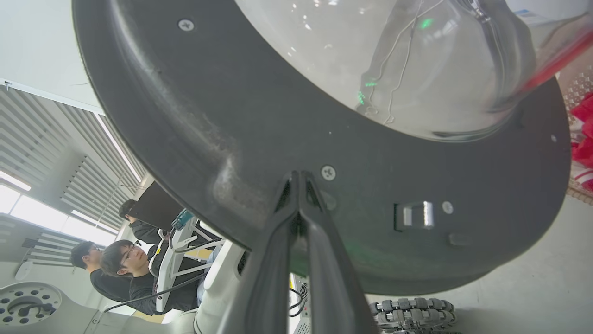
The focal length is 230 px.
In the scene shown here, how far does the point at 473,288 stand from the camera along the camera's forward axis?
49.9 centimetres

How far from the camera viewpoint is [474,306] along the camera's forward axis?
18.96 inches

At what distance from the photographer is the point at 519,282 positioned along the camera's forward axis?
1.377ft

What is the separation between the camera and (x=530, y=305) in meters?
0.39
